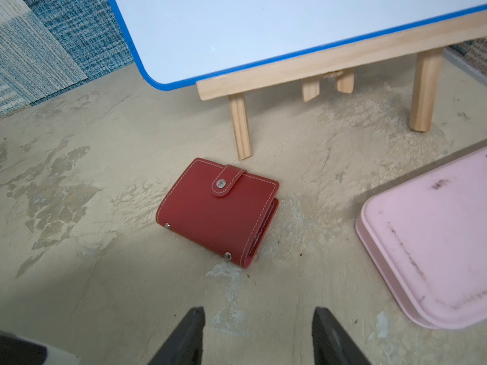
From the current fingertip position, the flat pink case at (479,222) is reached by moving 0.15 metres right, 0.01 metres up and 0.06 metres forward.
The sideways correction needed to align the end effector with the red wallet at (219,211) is 0.04 metres left.
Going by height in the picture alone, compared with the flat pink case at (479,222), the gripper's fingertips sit lower.
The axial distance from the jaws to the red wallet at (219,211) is 0.12 metres.
